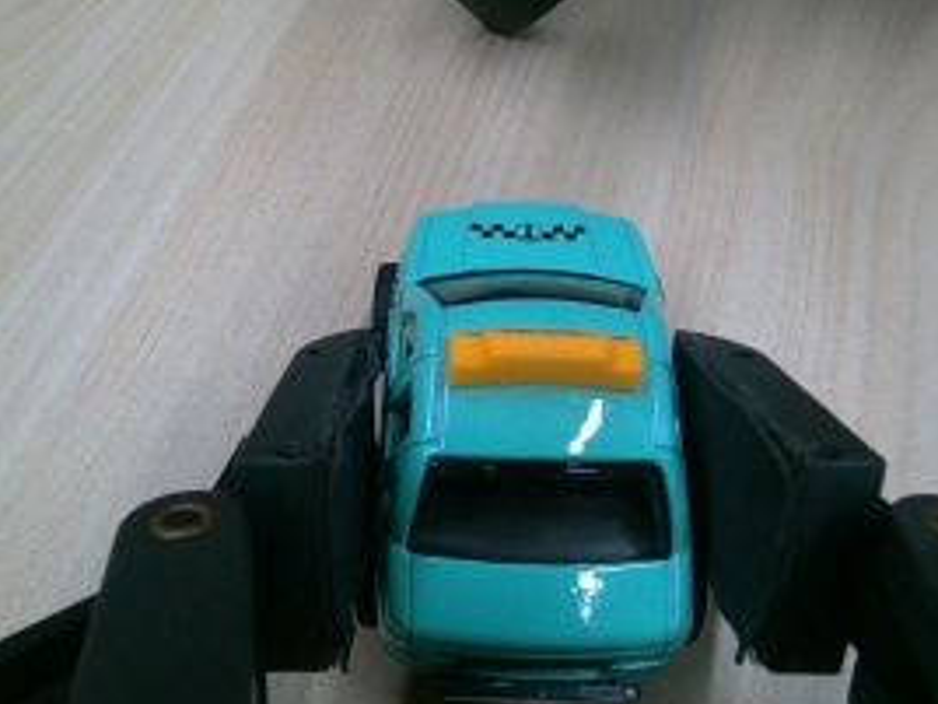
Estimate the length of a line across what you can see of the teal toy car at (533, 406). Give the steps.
Actual size ≈ 5.7 cm
Opposite edges: (531, 204), (536, 698)
Apparent size = √((536 - 531)² + (698 - 204)²) = 494 px
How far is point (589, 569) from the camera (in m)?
0.07
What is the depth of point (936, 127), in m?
0.14
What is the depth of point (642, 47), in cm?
15.2
